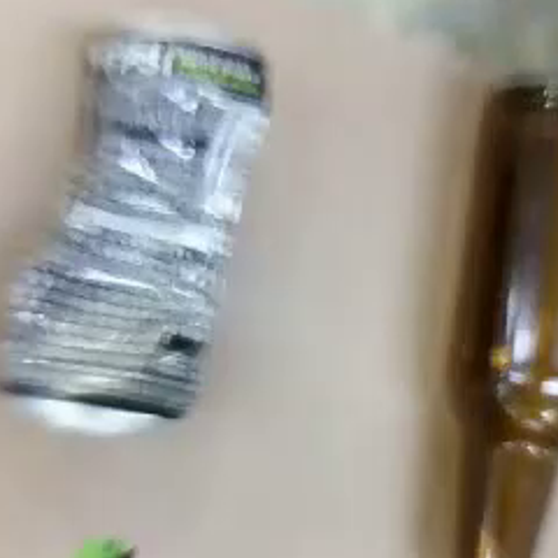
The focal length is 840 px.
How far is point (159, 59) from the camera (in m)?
0.207
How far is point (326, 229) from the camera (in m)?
0.280
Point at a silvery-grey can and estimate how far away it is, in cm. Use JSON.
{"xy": [112, 310], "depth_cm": 21.6}
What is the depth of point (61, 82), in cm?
24.2
